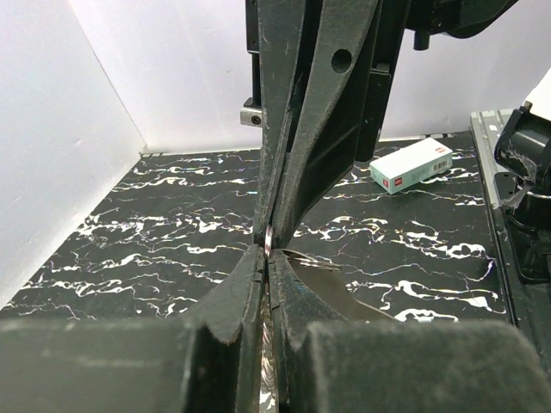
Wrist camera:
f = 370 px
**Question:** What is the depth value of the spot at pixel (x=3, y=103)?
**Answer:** It's about 61.0 centimeters away.

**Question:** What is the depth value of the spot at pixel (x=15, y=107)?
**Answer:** It's about 62.8 centimeters away.

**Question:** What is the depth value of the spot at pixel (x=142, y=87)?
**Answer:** It's about 82.2 centimeters away.

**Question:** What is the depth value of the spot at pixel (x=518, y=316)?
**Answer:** It's about 38.3 centimeters away.

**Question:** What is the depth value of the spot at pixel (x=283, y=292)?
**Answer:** It's about 9.6 centimeters away.

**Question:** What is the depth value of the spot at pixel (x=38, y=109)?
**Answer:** It's about 66.9 centimeters away.

